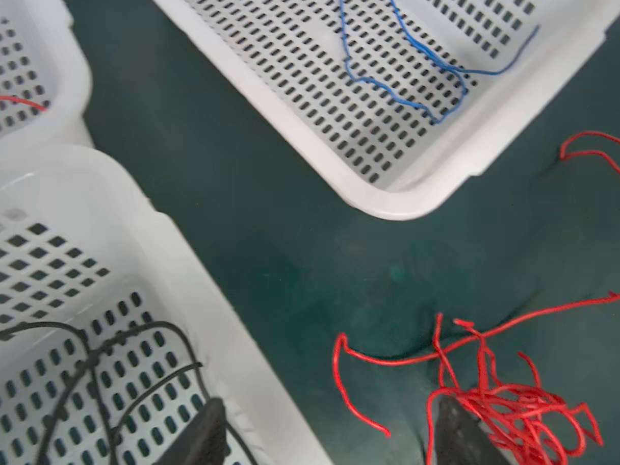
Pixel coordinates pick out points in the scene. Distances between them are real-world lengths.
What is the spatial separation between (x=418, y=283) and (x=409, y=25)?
245mm

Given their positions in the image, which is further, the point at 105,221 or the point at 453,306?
the point at 453,306

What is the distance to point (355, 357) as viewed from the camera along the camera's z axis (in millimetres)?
250

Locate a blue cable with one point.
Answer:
(379, 31)

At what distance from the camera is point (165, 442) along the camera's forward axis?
224 mm

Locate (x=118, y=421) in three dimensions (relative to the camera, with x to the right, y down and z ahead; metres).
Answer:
(-0.121, 0.112, 0.226)

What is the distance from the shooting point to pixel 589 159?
0.30m

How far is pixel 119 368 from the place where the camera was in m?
0.24

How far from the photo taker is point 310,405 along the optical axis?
239 millimetres

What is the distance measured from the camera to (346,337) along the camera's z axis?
0.25 metres

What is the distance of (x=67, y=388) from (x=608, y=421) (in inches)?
14.80

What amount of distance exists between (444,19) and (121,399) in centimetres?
40.0

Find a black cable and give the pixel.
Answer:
[94, 357]

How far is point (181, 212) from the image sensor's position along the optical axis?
274 mm

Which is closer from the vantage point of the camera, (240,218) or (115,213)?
(115,213)

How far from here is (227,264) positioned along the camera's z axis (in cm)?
26.4

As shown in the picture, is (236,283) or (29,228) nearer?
(29,228)

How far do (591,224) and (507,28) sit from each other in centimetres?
17.7

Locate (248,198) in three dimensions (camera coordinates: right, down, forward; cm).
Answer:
(-5.0, -2.6, 28.0)
